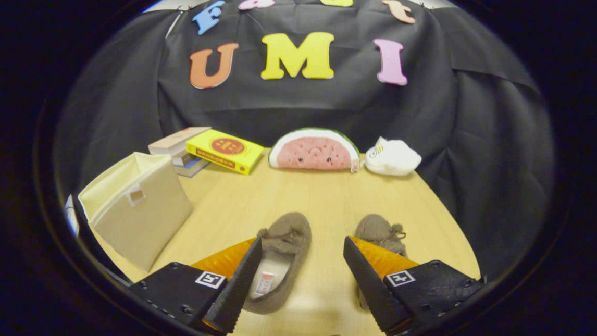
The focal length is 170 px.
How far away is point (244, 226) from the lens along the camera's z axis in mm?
327

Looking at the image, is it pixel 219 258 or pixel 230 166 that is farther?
pixel 230 166

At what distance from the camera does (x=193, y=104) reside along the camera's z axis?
2.607 ft

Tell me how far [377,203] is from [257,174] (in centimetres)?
38.5

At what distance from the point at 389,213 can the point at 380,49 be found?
84.4cm

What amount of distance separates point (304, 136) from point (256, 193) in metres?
0.25

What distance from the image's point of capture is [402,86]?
63.1 centimetres

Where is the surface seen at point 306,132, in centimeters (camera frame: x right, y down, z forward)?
(2.5, -13.2, 52.9)

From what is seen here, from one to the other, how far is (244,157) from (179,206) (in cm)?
30.5

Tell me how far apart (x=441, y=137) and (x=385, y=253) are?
3.126 ft

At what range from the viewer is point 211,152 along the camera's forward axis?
50.9cm

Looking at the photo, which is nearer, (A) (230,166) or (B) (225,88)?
(A) (230,166)

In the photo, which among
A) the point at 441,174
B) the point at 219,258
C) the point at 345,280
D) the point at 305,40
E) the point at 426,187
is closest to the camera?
the point at 219,258

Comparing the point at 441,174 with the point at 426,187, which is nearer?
the point at 426,187

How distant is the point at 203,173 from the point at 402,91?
0.99 meters

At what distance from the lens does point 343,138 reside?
513 millimetres

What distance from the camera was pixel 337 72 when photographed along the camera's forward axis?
659 mm

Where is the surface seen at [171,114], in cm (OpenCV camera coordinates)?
(-87.1, -40.5, 83.2)

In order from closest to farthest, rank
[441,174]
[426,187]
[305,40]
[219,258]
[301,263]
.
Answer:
[219,258] → [301,263] → [426,187] → [305,40] → [441,174]

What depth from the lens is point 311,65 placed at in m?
0.66

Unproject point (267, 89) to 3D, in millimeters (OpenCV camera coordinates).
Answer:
(-159, -442, 739)

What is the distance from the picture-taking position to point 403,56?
53.2 centimetres

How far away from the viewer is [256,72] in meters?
0.70
